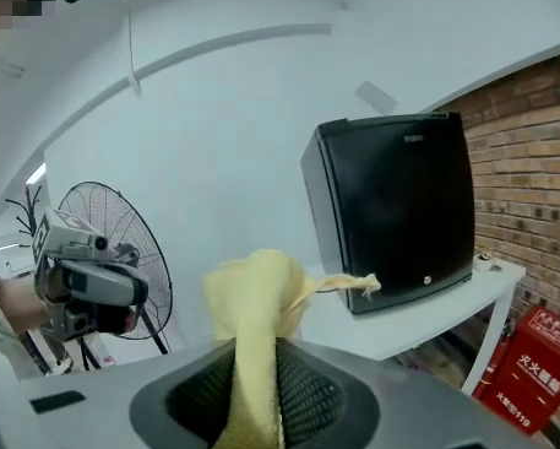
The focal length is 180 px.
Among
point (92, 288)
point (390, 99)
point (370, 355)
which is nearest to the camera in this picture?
point (92, 288)

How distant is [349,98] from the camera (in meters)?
1.003

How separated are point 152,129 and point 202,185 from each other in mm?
492

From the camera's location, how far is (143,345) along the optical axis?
95.6 centimetres

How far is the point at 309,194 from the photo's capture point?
730 mm

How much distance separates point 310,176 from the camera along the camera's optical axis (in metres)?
0.612

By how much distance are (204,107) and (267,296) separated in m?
1.168

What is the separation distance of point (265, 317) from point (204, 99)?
121.0cm

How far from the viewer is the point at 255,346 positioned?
8.7 centimetres

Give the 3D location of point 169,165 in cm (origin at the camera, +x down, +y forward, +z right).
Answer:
(-35.3, 92.8, -60.8)

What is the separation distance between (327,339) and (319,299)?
0.610 ft

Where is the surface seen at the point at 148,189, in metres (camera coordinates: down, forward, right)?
(-0.226, 0.921, -0.749)

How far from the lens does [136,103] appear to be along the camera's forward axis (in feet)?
2.901

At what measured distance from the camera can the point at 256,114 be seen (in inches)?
37.84

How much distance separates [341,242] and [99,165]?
145.1 centimetres

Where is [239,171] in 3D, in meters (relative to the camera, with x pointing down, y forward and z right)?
(-0.288, 0.966, -0.210)

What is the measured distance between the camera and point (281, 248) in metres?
0.999

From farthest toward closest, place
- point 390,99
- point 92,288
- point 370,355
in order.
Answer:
point 390,99 > point 370,355 > point 92,288

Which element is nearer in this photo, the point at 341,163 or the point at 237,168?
the point at 341,163

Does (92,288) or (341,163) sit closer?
(92,288)

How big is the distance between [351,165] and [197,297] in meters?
1.027

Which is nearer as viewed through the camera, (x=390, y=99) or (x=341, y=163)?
(x=341, y=163)

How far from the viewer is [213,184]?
3.136 feet
